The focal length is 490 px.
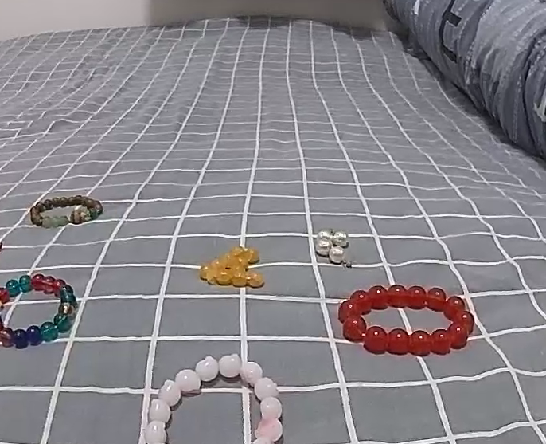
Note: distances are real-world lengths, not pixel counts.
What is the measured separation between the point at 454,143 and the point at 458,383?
1.513ft

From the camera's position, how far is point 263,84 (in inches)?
33.68

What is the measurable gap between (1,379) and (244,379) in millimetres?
134

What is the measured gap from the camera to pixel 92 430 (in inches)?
8.01

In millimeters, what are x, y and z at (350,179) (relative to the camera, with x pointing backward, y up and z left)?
(-478, 43, -75)

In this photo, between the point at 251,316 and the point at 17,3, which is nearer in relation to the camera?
the point at 251,316

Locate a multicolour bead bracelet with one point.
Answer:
[32, 310]

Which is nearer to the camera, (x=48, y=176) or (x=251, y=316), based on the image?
(x=251, y=316)

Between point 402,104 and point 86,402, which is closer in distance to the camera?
point 86,402

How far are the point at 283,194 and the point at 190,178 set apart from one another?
9.7cm

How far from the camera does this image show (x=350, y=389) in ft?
0.77

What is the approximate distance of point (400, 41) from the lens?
112.2 centimetres

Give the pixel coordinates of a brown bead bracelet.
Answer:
(68, 209)

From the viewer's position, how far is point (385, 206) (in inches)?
16.48

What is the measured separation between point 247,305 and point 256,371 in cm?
6.2

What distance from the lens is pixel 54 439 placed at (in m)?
0.20

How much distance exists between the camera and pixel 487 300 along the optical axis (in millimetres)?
301

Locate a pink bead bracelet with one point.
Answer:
[215,438]

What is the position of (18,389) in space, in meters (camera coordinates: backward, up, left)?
(-0.221, -0.081, 0.135)

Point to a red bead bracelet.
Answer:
[406, 318]

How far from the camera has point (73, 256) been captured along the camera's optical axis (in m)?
0.33
